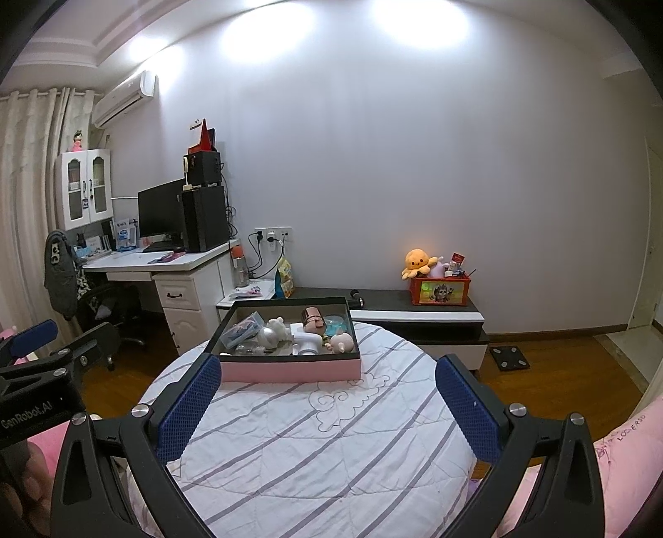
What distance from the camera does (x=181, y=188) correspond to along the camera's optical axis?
55.89 inches

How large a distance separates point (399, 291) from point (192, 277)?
119.1 cm

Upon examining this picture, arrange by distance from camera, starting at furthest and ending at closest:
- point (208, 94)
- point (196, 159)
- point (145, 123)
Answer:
1. point (145, 123)
2. point (208, 94)
3. point (196, 159)

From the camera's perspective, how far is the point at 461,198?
1.352 meters

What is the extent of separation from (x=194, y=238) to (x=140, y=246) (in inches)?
38.34

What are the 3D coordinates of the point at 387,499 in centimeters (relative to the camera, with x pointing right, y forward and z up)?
(6.6, 19.8, -26.2)

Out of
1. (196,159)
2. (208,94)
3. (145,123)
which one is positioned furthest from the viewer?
(145,123)

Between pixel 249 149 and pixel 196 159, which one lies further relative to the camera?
pixel 249 149

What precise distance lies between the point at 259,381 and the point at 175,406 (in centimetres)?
38.4

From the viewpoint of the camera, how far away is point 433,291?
1325 mm

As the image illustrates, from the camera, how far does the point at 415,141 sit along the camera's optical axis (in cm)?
130.1

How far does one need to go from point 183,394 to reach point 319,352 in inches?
16.24

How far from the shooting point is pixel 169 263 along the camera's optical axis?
3.823ft

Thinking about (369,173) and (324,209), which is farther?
(324,209)

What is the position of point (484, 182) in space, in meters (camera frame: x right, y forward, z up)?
(0.926, 1.296, 0.536)

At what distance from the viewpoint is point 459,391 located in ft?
0.272

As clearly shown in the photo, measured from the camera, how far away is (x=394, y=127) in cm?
129.4

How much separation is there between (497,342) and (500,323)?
154mm

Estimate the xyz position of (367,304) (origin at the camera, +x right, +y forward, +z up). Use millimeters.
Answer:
(197, 1382, -193)

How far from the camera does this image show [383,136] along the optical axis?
1322mm

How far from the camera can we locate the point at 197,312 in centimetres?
122.1

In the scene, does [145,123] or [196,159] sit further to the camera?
[145,123]

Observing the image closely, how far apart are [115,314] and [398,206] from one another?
2060 mm
